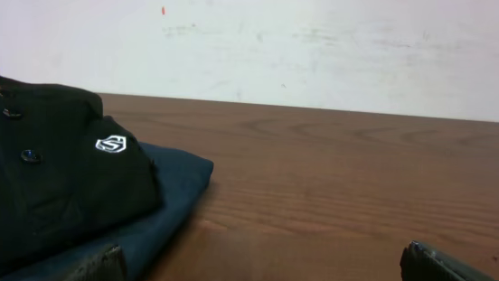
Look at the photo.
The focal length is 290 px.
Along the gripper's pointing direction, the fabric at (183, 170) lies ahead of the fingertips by 19.0 centimeters.
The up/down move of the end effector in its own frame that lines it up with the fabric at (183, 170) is 7.4 centimeters down.
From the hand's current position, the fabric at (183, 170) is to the left.
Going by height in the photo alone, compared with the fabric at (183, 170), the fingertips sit lower.
